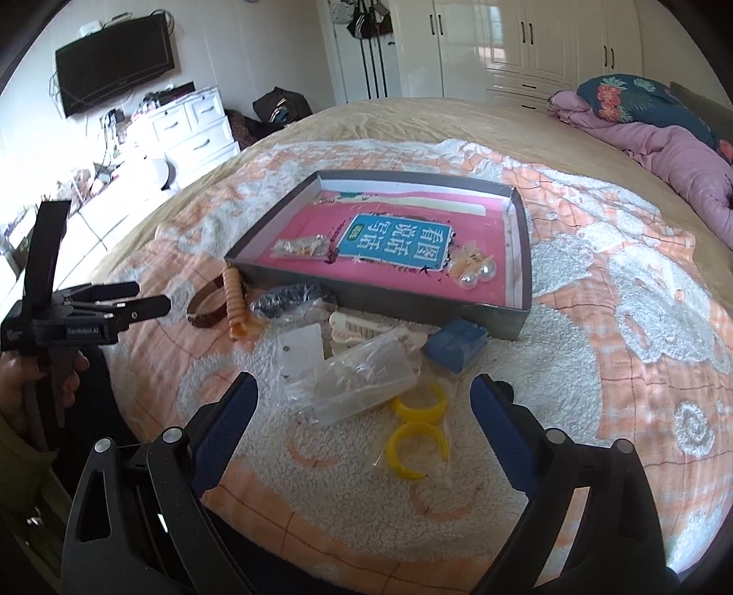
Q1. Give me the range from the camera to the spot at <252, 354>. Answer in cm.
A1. 23.5 centimetres

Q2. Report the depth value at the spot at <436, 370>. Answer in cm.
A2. 20.1 centimetres

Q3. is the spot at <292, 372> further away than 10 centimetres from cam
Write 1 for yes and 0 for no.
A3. 1

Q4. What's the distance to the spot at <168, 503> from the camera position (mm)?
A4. 39 millimetres

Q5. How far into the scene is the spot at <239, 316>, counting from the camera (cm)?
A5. 24.7 centimetres

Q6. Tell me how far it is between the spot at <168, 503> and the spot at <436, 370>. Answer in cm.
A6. 19.0 centimetres

